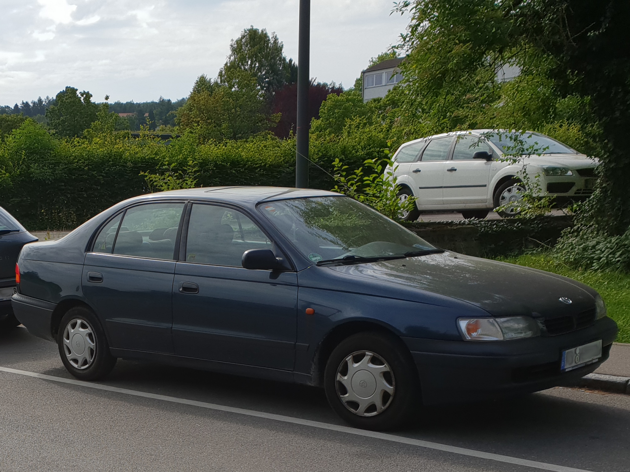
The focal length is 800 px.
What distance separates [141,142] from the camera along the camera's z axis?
982 inches

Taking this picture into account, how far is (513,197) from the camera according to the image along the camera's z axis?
14.0 metres

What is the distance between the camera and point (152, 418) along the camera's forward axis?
5.62 metres

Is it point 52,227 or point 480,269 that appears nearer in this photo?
point 480,269

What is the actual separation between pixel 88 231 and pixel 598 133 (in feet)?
23.4

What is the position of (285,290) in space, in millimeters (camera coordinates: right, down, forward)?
(-203, 380, 5504)

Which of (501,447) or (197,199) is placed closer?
(501,447)

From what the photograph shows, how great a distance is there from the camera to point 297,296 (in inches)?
214

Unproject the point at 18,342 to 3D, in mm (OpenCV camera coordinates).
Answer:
(-3249, 1168, 8727)

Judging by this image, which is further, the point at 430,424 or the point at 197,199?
the point at 197,199

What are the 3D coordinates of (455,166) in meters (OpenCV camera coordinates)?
(2.65, -1.32, 15.04)

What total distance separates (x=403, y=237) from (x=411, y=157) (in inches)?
387

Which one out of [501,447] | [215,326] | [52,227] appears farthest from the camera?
[52,227]

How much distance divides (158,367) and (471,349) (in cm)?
349

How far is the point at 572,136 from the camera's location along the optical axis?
702 inches

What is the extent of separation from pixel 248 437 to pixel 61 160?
57.6 ft

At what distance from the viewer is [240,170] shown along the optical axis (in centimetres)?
2148

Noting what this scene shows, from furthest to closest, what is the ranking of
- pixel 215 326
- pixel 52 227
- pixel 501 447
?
pixel 52 227 → pixel 215 326 → pixel 501 447

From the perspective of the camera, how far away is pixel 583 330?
522 cm

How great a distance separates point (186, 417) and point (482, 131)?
9707 mm

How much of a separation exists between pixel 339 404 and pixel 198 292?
139cm

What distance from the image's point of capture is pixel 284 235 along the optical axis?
5742 millimetres

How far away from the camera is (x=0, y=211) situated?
9445 millimetres
